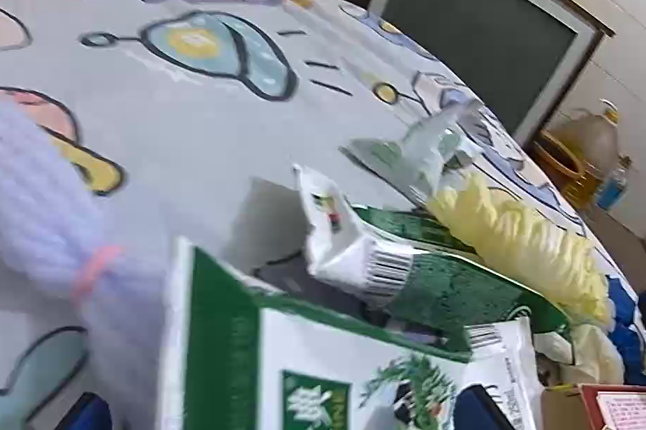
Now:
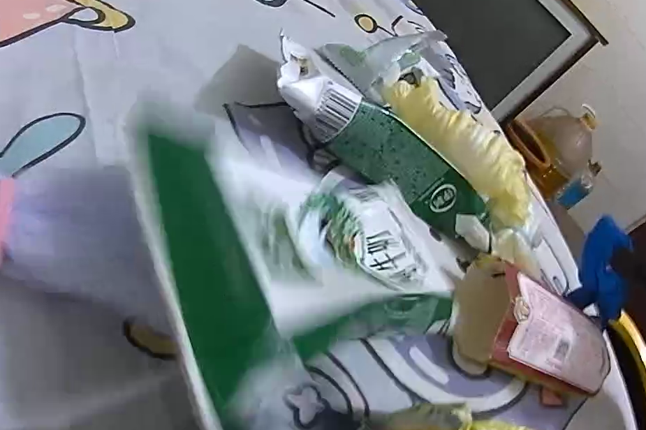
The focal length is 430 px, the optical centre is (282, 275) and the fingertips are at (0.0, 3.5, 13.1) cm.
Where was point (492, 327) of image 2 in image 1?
out of view
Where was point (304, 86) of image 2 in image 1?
[343, 260]
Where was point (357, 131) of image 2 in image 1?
[414, 288]
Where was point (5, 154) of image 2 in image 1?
[10, 393]
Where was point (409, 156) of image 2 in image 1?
[476, 292]
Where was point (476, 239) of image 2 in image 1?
[558, 354]
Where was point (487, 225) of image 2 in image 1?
[567, 333]
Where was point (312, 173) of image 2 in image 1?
[371, 327]
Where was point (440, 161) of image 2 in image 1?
[511, 287]
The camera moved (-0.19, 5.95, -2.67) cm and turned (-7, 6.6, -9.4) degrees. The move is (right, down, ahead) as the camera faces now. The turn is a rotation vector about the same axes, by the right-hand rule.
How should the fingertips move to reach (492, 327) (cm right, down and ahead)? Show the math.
In image 1: out of view, so can't triangulate
Depth ≈ 18.8 cm
Right of the camera ≈ 10.1 cm
Down from the camera ≈ 2.5 cm
Offset = (right, down, depth) − fingertips = (10.1, 2.5, 18.8) − (0.0, 3.5, 13.1) = (10.1, -1.0, 5.7) cm
Between the fingers? no
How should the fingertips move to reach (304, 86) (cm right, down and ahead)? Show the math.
In image 1: (343, 260)
Lens distortion: too large to triangulate
Depth ≈ 17.6 cm
Right of the camera ≈ 1.0 cm
Down from the camera ≈ -8.3 cm
Offset = (right, down, depth) − fingertips = (1.0, -8.3, 17.6) − (0.0, 3.5, 13.1) = (1.0, -11.8, 4.5) cm
Between the fingers? no
